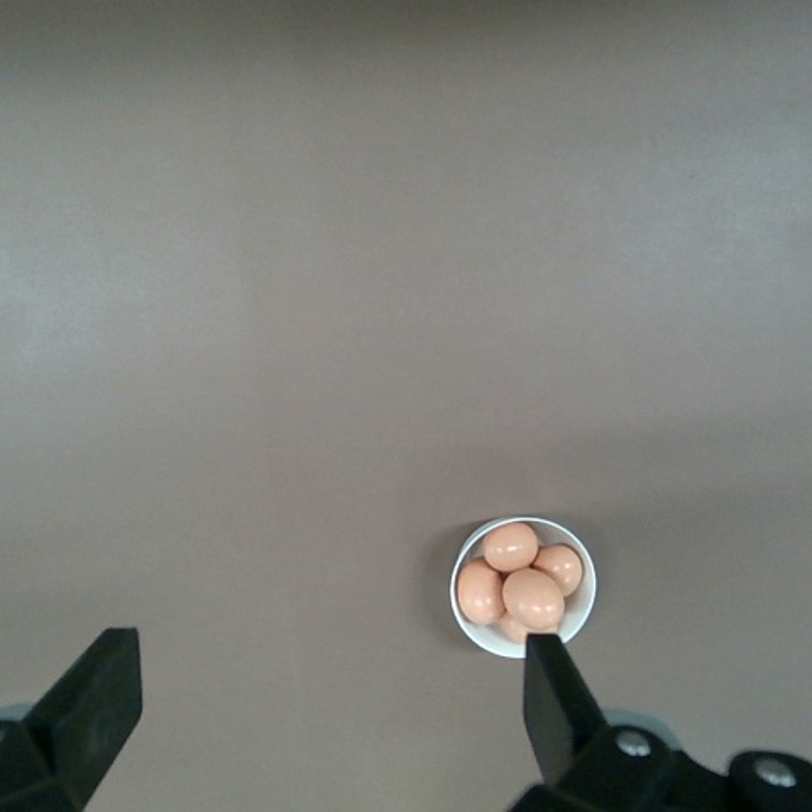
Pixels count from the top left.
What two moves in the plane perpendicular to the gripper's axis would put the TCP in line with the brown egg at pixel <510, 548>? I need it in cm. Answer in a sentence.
The in-plane displacement from the gripper axis to the brown egg at pixel <510, 548> amounts to 11.7 centimetres right and 9.3 centimetres down.

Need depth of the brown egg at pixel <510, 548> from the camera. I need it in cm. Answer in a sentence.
Along the camera's viewing axis, the brown egg at pixel <510, 548> is 52.2 centimetres out.

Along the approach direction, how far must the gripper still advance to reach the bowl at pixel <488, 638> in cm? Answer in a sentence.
In the gripper's forward direction, the gap from the tips to the bowl at pixel <488, 638> measures 35.5 centimetres.

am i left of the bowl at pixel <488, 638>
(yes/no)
yes

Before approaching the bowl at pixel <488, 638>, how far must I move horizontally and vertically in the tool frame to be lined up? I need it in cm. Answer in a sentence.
Aligning the claw with the bowl at pixel <488, 638> in the tool frame takes 10.2 centimetres right and 17.2 centimetres down.

